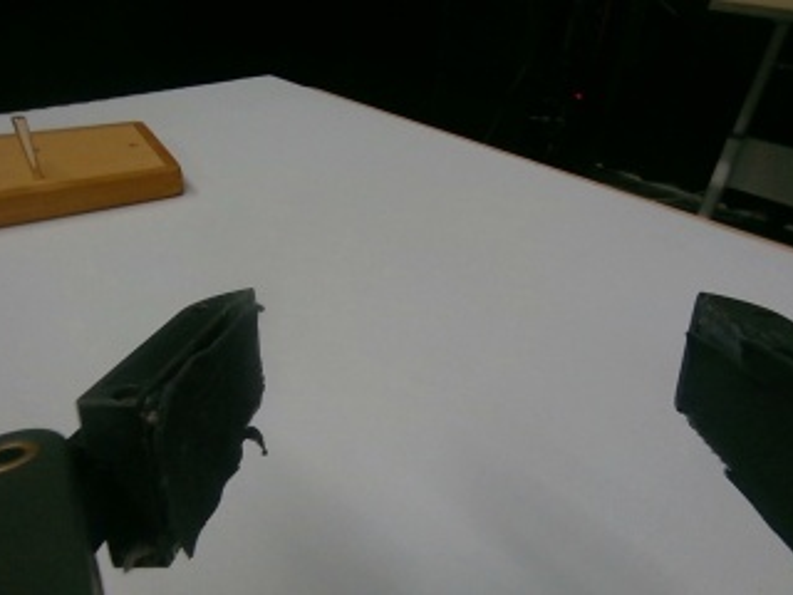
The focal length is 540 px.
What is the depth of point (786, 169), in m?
1.58
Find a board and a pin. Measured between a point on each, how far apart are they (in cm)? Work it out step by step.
Board: pixel (28, 179), depth ≈ 34.7 cm
Pin: pixel (23, 145), depth ≈ 33.5 cm
Difference in the image plane ≈ 2.0 cm
Depth difference = 34.7 - 33.5 = 1.2 cm
Straight-line distance = sqrt(difference in the image plane^2 + depth difference^2) = sqrt(2.0^2 + 1.2^2) = 2.3 cm
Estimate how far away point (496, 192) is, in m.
0.45
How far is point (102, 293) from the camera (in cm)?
29.0
